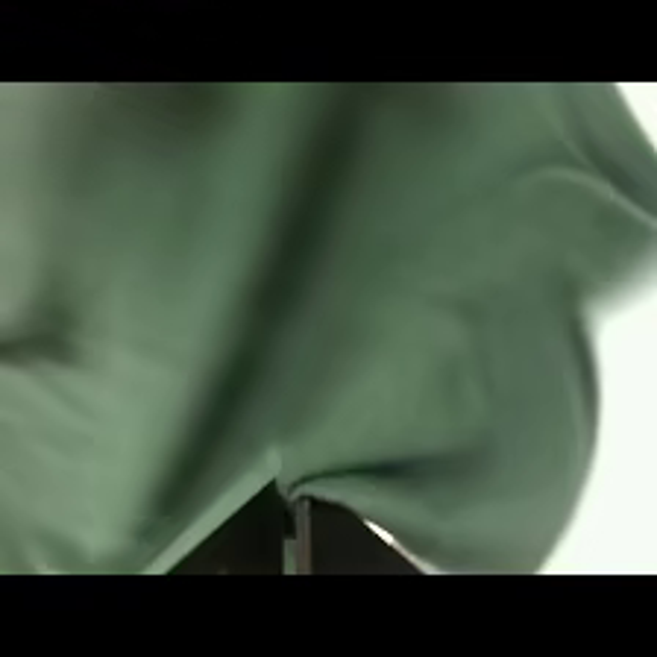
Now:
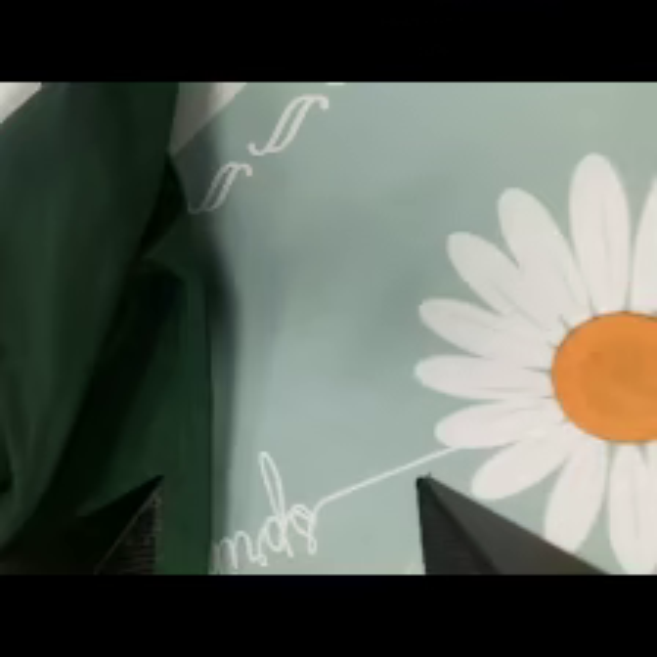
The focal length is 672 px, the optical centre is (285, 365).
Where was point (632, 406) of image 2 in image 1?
out of view
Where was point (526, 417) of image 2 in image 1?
out of view
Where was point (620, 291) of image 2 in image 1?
out of view
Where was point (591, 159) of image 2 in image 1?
out of view
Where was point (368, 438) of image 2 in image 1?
out of view
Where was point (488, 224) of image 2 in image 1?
out of view
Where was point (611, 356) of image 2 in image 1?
out of view
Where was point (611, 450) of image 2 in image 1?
out of view
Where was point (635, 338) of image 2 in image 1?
out of view
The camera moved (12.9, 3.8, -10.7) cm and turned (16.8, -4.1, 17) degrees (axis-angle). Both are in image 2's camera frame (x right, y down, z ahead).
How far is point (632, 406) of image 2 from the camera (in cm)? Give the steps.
In image 1: out of view, so can't triangulate
Estimated depth: about 19.5 cm
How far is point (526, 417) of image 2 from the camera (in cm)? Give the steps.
In image 1: out of view, so can't triangulate
Estimated depth: about 21.3 cm
